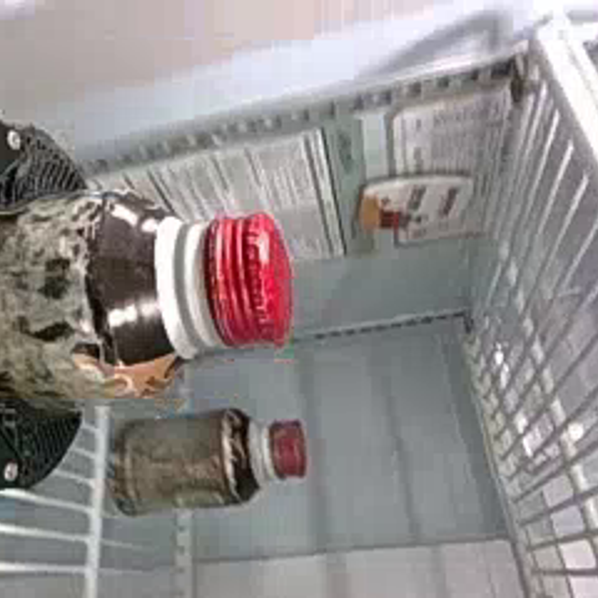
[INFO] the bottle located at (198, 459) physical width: 5.8 cm
